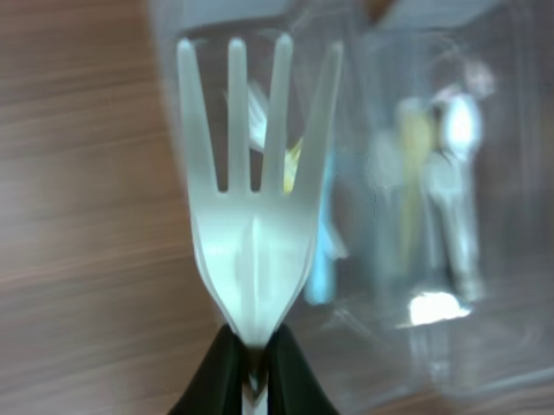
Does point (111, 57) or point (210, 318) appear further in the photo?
point (210, 318)

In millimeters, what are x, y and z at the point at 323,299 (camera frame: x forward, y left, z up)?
(360, -44, -88)

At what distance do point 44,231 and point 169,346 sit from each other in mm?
144

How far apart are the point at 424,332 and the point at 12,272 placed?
0.386 meters

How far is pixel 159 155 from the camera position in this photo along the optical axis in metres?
0.314

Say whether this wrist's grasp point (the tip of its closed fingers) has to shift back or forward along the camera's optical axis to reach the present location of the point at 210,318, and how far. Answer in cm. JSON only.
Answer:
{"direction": "forward", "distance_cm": 23.9}

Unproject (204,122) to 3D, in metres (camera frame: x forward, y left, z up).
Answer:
(0.308, 0.060, 0.070)

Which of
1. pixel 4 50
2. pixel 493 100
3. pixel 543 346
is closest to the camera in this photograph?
pixel 4 50

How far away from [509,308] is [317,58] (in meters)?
0.334

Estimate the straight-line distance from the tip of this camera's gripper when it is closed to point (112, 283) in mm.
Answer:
256

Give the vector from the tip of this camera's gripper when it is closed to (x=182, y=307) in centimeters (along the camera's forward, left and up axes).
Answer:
(23.2, 7.7, -5.4)

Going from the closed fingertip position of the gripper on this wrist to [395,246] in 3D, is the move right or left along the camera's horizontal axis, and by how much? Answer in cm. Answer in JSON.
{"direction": "right", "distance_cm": 12.2}

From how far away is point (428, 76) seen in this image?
0.373 meters

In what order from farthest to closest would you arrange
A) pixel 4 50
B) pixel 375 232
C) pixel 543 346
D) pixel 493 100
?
pixel 543 346, pixel 493 100, pixel 375 232, pixel 4 50

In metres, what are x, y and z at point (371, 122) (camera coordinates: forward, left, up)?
(0.360, -0.089, 0.080)

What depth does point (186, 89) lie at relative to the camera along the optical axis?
1.024 ft

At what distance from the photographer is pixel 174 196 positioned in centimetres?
32.0

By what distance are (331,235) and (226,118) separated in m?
0.146

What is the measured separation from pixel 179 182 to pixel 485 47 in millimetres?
334

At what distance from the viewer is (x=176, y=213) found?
32.1cm

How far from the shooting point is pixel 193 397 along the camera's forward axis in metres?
0.059

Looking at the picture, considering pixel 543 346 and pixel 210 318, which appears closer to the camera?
pixel 210 318

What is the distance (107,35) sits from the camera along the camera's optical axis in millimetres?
298

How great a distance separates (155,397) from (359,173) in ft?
0.906

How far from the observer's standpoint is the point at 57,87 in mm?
291

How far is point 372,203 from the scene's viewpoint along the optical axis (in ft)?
1.201
